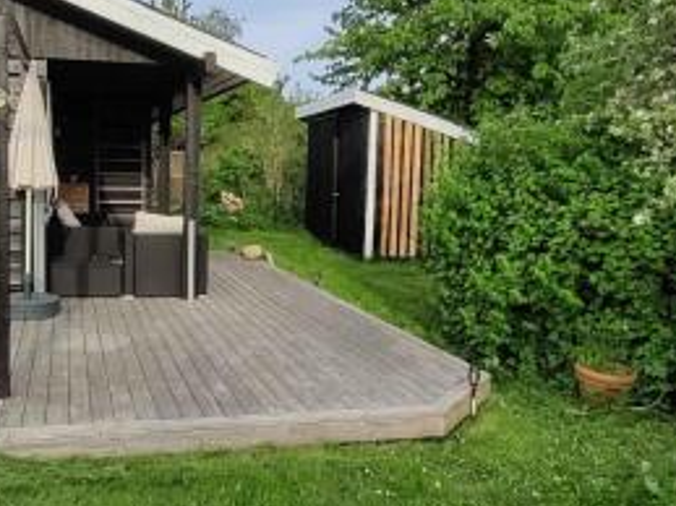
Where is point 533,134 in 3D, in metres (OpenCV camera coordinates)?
(1.35, -0.87, 5.31)

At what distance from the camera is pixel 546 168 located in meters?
5.20

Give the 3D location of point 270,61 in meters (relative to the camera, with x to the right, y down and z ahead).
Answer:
(-0.69, -1.85, 6.53)

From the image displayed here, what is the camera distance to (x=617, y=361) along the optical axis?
4.93 metres

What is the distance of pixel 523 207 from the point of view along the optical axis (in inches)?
200

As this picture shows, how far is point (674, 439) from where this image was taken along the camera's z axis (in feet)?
14.4

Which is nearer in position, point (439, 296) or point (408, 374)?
point (408, 374)

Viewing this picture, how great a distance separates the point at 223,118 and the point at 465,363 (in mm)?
15039

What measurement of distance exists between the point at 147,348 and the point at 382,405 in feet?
6.18

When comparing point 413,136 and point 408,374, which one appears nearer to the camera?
point 408,374

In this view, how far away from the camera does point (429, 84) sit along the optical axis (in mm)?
14809

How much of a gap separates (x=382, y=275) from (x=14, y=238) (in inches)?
204

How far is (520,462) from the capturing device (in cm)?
391

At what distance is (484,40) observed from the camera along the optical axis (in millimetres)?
14815

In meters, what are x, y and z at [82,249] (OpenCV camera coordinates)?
(-2.66, -0.05, 6.76)

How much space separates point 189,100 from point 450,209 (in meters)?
2.82

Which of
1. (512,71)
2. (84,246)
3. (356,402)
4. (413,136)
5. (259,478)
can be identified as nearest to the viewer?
(259,478)

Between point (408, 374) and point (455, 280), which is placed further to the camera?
point (455, 280)

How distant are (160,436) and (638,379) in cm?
314

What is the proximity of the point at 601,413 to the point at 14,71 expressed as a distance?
5.77 m

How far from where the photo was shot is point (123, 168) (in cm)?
1035

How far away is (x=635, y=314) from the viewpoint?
16.1 ft

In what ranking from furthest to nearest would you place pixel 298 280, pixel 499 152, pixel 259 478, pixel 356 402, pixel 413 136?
1. pixel 413 136
2. pixel 298 280
3. pixel 499 152
4. pixel 356 402
5. pixel 259 478
